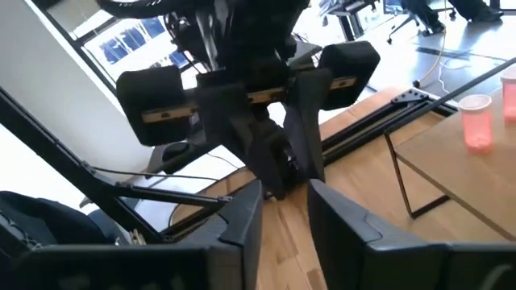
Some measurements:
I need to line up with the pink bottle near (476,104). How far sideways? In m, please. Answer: 0.207 m right.
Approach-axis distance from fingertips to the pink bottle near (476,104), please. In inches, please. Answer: It's 6.6 in.
